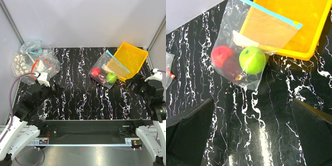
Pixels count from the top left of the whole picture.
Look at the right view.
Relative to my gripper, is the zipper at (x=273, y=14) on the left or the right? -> Going by the photo, right.
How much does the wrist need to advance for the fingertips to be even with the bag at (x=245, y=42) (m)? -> 0.298m or so.
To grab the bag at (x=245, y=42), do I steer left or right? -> I'd say left.
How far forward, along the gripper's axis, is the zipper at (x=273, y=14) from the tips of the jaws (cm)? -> Still 33.4cm.
